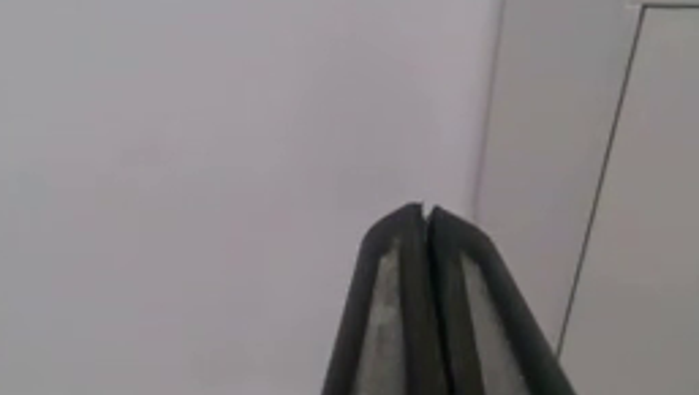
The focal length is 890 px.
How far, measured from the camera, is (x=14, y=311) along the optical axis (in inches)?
39.01

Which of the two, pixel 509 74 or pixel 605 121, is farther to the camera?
pixel 509 74

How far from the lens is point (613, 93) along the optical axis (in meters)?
0.51

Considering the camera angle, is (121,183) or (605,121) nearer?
(605,121)

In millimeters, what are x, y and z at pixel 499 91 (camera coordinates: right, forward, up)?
(130, 796, 91)

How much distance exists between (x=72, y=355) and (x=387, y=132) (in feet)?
1.53

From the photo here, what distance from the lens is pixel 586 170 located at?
0.56 m

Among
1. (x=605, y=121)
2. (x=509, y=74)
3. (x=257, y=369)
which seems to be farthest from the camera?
(x=257, y=369)

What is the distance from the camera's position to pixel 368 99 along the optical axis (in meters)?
0.85

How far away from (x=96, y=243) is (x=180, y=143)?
0.16 metres

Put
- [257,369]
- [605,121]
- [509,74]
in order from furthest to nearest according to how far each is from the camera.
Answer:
1. [257,369]
2. [509,74]
3. [605,121]

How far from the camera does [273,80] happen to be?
0.83 meters

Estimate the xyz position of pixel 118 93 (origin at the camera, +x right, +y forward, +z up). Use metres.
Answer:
(-0.214, 0.835, 0.093)

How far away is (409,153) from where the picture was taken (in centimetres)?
88.5

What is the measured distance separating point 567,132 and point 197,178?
0.42 metres

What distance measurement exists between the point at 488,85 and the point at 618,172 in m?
0.33

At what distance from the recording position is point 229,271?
0.97 metres

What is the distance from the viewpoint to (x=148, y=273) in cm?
96.6

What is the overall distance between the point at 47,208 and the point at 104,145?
0.333ft

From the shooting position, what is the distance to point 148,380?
106.4 cm

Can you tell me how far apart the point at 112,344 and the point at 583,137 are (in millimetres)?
660

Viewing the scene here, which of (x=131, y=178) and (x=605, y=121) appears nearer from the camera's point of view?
(x=605, y=121)

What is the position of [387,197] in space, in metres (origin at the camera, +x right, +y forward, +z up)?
(0.037, 0.910, -0.002)
